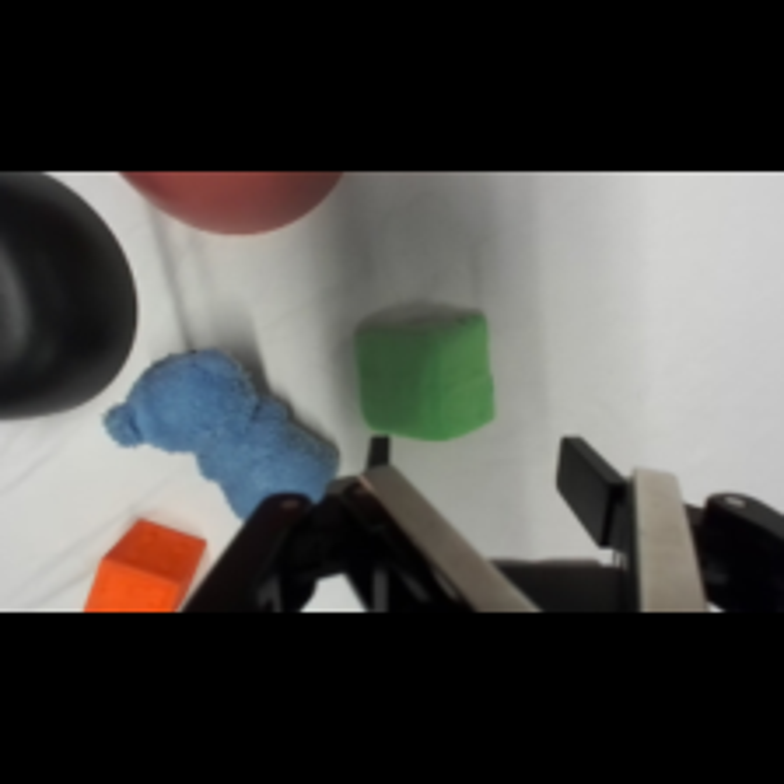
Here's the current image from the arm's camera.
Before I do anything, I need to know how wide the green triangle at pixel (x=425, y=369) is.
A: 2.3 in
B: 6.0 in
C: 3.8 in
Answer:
C
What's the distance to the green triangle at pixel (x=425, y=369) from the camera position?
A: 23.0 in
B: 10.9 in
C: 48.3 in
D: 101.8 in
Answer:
B
